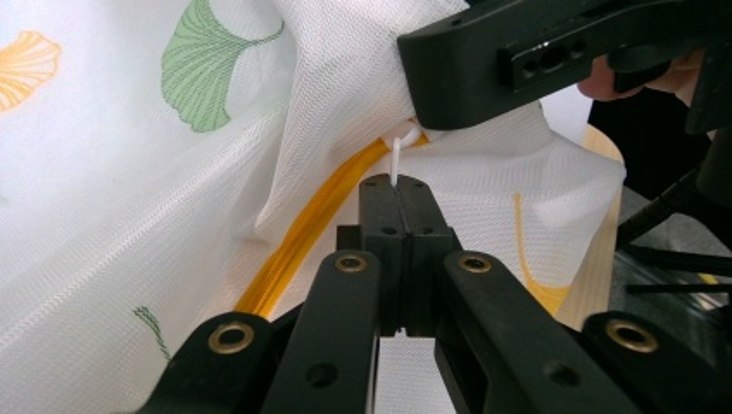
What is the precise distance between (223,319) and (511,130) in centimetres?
14.1

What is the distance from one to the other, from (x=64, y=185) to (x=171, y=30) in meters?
0.089

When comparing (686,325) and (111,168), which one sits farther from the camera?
(686,325)

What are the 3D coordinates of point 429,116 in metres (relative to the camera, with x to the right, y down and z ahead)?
(0.022, -0.031, 0.129)

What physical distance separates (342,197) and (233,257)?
4.0cm

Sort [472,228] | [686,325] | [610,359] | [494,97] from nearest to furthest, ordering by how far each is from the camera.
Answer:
[610,359] < [494,97] < [472,228] < [686,325]

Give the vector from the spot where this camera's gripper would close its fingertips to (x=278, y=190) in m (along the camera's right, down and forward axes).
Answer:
(-0.032, -0.001, 0.009)

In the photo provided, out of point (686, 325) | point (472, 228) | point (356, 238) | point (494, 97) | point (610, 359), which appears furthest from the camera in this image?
point (686, 325)

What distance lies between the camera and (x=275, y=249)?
121mm

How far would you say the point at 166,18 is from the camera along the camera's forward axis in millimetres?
174

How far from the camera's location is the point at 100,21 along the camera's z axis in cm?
16.6

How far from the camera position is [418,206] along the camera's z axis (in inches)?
3.79

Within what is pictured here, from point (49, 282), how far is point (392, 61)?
0.390ft

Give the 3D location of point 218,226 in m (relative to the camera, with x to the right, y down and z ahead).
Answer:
(-0.044, 0.006, 0.111)

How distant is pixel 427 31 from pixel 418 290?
7.7cm

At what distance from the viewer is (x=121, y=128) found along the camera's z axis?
141 mm

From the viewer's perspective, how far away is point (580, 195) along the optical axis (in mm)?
170

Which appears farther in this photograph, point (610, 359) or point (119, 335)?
point (119, 335)

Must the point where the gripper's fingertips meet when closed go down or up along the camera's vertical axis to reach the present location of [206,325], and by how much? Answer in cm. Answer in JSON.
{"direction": "down", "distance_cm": 2.4}

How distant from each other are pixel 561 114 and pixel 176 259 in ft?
0.742

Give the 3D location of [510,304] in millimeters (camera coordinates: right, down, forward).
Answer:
(25, 17, 64)

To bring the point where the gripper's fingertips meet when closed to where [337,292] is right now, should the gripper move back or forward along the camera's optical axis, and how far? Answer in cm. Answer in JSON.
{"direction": "back", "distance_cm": 4.1}

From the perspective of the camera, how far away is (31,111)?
0.135 metres

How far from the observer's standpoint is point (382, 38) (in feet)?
0.340

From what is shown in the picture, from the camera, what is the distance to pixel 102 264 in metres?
0.098

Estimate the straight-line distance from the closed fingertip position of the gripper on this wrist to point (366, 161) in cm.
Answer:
2.7

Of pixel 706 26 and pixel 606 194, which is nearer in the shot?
pixel 706 26
